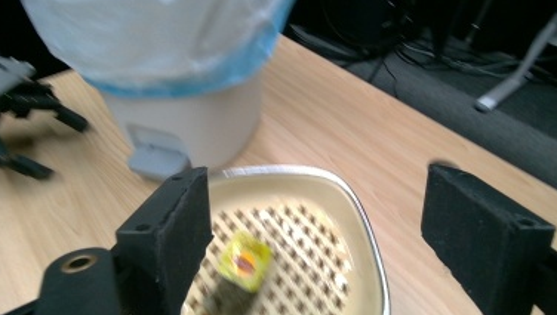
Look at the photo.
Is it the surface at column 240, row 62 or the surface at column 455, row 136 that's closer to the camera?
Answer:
the surface at column 240, row 62
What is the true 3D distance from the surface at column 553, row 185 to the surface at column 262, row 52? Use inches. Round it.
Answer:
~58 inches
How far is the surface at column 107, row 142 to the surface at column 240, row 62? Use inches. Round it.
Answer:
~10 inches
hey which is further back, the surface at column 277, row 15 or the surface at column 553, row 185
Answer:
the surface at column 553, row 185
